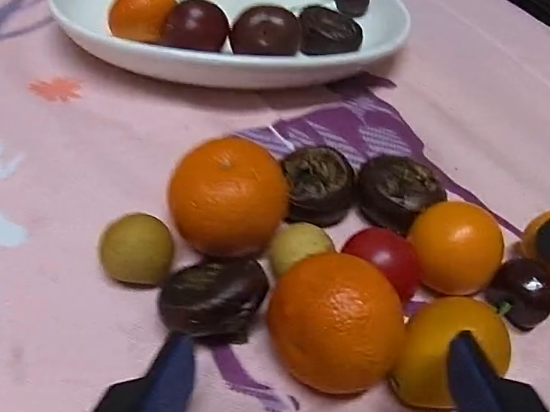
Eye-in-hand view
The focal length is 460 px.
* **Euclidean distance the dark cherry at pixel [524, 290] to the big orange at pixel [335, 324]:** 9 cm
* **the big orange physical width:** 4 cm
* **closer one (the dark cherry, the big orange):** the big orange
